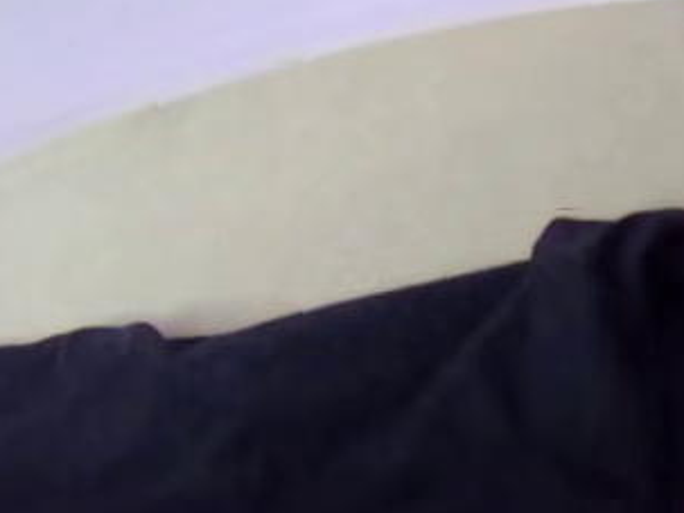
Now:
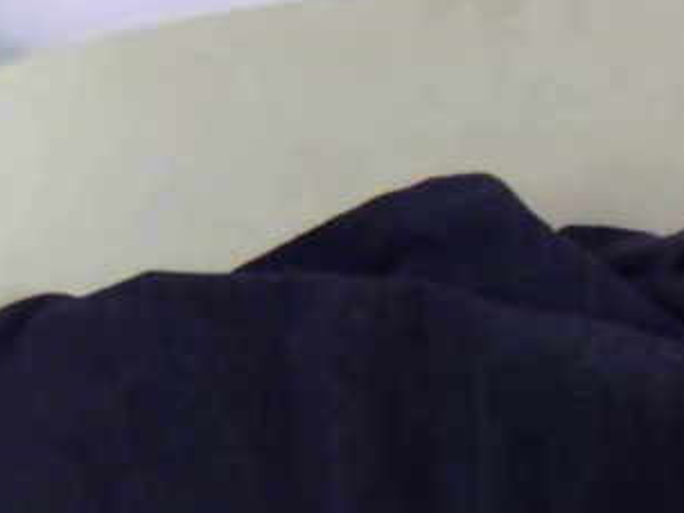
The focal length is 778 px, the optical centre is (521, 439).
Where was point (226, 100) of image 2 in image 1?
[19, 229]
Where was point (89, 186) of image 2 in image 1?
out of view
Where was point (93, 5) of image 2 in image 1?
out of view
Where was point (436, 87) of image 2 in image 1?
[130, 196]
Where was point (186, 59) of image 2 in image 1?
out of view
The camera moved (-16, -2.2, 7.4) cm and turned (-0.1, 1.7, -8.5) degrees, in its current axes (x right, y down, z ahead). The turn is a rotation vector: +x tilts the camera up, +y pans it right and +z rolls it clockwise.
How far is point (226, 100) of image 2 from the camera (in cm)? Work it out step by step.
In image 1: (19, 229)
Lens distortion: too large to triangulate
Depth by eye ≈ 29.4 cm
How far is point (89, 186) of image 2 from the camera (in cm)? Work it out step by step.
In image 1: out of view, so can't triangulate
Depth by eye ≈ 30.0 cm
